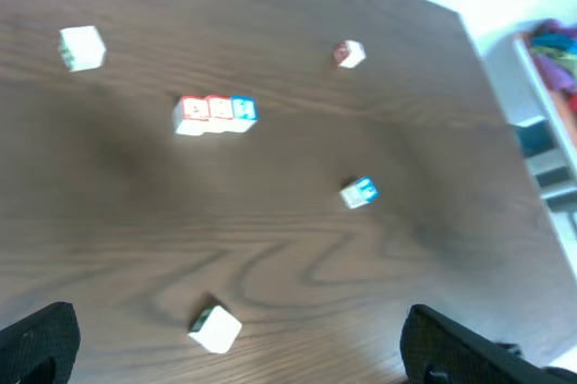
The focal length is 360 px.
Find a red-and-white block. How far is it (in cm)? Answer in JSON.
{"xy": [349, 54], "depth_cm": 56.3}
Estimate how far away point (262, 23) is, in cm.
52.5
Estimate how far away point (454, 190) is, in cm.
62.7
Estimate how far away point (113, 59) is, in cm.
38.7
